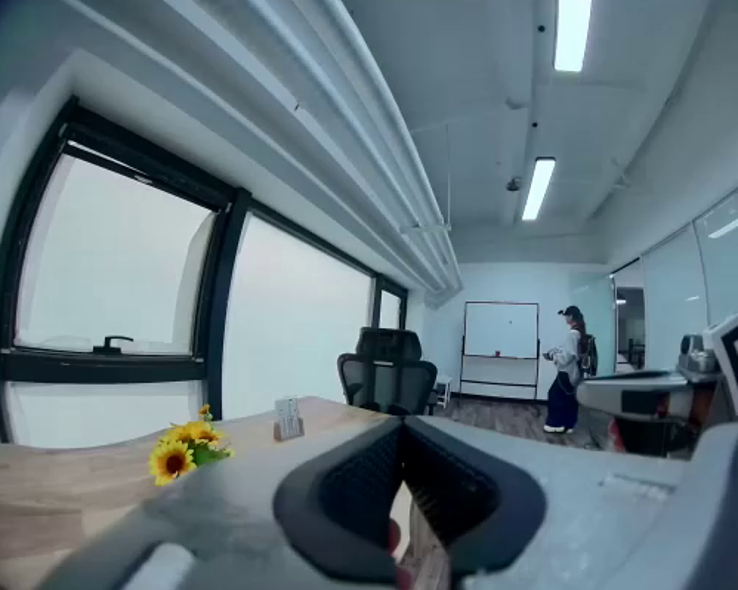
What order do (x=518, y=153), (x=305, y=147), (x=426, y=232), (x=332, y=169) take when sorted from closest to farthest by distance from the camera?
(x=305, y=147)
(x=332, y=169)
(x=426, y=232)
(x=518, y=153)

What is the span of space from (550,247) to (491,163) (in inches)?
81.14

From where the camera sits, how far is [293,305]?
1.499 m

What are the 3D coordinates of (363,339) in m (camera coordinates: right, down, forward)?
(-0.032, 0.232, 1.152)

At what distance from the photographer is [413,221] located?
167.6 centimetres

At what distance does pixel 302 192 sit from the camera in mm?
1091

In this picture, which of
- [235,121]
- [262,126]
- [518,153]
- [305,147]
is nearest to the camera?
[235,121]

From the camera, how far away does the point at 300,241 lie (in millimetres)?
1548

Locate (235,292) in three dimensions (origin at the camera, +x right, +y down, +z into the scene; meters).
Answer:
(-0.718, -0.019, 1.131)

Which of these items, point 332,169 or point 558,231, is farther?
point 558,231

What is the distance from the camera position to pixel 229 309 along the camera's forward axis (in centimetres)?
110.0

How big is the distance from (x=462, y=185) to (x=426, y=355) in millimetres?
2719

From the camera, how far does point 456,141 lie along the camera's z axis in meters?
2.032

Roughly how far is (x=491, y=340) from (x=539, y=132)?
112.61 inches

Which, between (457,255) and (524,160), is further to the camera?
(457,255)

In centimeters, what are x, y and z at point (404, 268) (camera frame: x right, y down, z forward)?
(38.8, -29.5, 242.3)

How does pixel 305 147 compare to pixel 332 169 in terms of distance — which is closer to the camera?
pixel 305 147

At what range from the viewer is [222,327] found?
972mm

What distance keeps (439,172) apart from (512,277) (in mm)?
2121

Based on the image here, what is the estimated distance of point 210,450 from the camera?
36.2 cm

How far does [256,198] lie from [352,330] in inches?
55.13

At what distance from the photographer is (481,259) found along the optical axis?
3.584 m

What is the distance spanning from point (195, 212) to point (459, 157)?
2.595m
